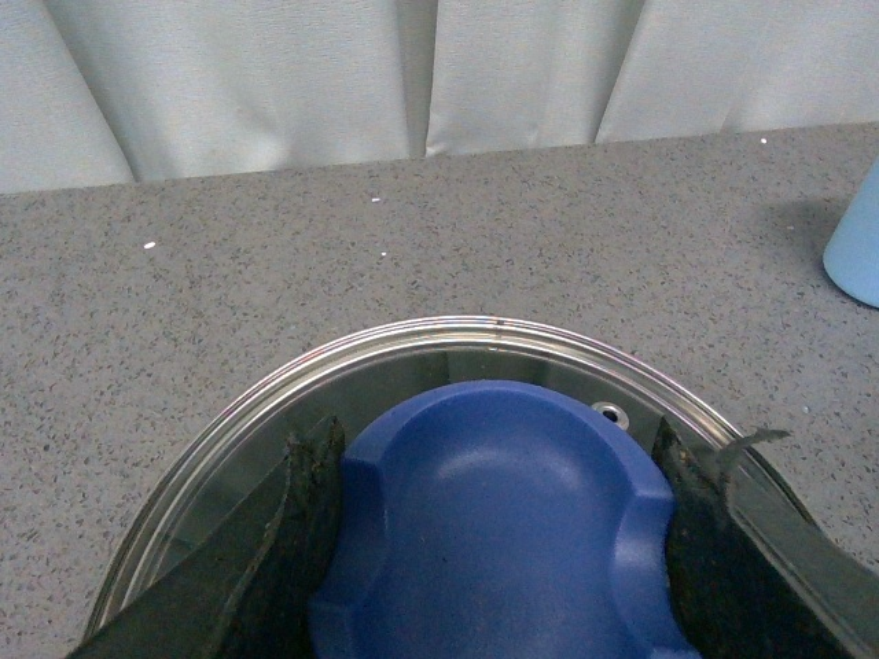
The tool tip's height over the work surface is 12.8 cm.
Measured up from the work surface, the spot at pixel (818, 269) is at 0.0 cm.
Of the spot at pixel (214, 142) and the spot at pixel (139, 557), the spot at pixel (139, 557) is higher.
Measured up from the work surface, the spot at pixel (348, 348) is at 9.3 cm.
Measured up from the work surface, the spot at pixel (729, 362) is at 0.0 cm.
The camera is 21.9 cm above the work surface.
